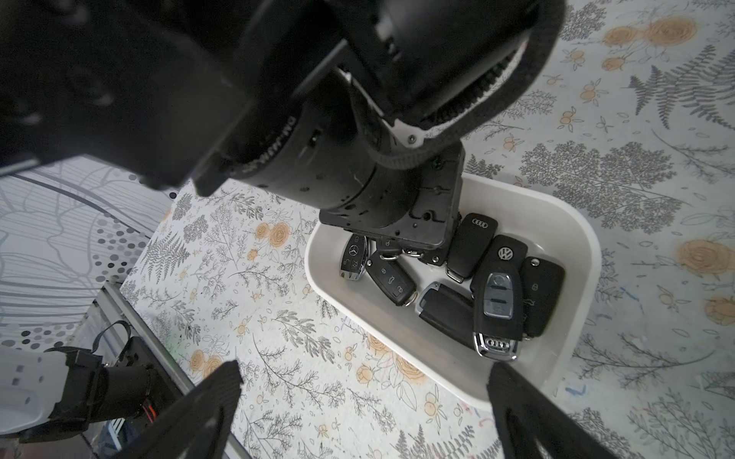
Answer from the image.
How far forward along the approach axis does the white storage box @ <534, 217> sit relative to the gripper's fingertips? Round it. 0.15 m
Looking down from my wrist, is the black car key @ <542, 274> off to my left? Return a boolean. False
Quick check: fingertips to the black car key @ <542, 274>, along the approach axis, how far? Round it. 0.13 m
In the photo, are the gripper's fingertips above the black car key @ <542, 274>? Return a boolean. False
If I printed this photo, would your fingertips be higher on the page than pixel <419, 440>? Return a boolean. True
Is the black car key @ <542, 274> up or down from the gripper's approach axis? Down
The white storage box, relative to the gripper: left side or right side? Right
